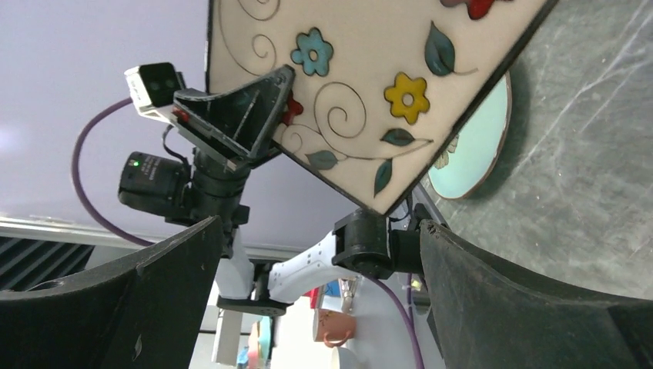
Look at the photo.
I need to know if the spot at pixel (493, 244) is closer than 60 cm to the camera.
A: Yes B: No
A
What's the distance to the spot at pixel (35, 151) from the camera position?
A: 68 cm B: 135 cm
A
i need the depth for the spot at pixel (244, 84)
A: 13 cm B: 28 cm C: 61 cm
B
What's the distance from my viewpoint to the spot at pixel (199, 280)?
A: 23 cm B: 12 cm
B
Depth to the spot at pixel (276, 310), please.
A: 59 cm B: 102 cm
A
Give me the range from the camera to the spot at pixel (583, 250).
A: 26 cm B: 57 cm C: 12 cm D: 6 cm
A
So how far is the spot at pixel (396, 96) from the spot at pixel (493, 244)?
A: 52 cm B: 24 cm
B
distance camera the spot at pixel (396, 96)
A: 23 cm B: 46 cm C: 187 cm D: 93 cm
A
